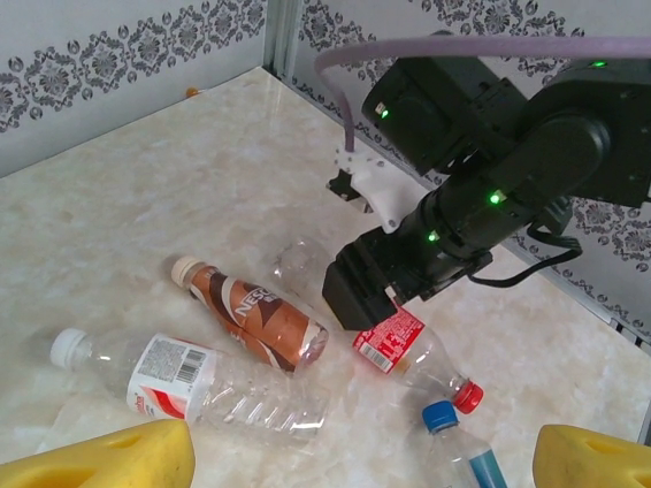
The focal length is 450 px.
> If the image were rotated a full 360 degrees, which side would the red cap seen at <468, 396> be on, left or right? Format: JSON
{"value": "right"}
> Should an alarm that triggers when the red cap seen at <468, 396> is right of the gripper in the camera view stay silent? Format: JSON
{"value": "no"}
